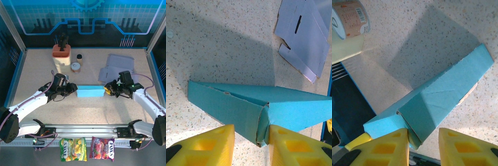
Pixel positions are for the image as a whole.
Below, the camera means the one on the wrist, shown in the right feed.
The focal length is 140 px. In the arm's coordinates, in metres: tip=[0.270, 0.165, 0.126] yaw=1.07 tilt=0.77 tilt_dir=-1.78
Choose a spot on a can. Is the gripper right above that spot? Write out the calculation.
Can: pixel (346, 17)
Spot straight below the gripper: (430, 129)
Error right in the picture ≈ -0.291 m
Error up in the picture ≈ 0.027 m
Picture right, in the arm's axes = (cos(yaw), sin(yaw)) = (cos(1.07), sin(1.07)) = (0.480, 0.877)
Picture up, in the arm's axes = (-sin(yaw), cos(yaw)) = (-0.877, 0.480)
Move = error right × picture right + error up × picture up = -0.291 × (0.480, 0.877) + 0.027 × (-0.877, 0.480) = (-0.163, -0.242) m
New position = tip + move = (0.270, 0.165) + (-0.163, -0.242) = (0.107, -0.077) m
Length of the move = √((-0.163)² + (-0.242)²) = 0.292 m
Lined up (within 0.02 m)? 0.292 ≥ 0.02, so no
